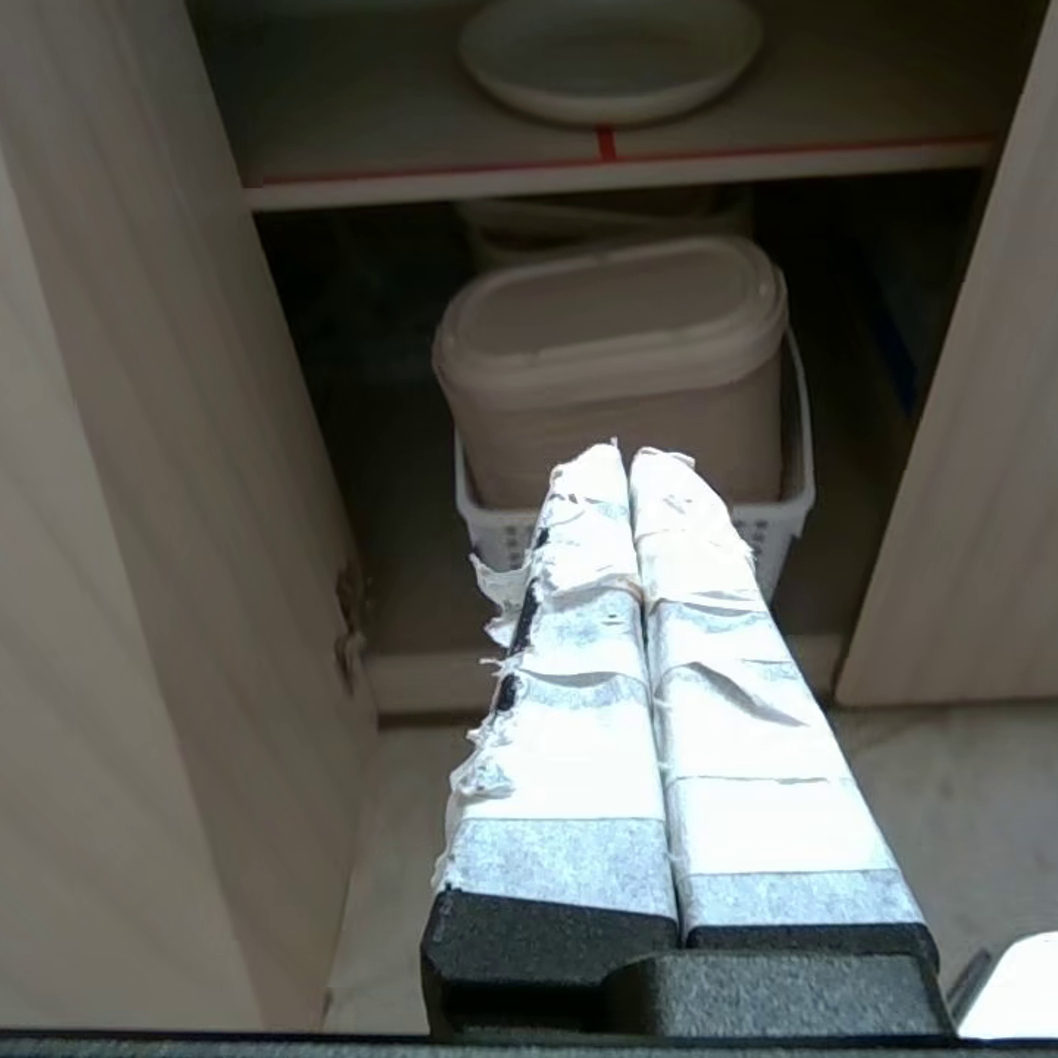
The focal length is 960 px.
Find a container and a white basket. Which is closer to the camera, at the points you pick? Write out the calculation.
Container: at (613, 343), depth ~ 60.5 cm
White basket: at (770, 523), depth ~ 67.7 cm
Compare the depths: 60.5 < 67.7
Answer: container
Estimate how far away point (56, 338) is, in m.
0.354
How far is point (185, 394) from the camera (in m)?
0.459
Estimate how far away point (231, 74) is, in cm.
65.8
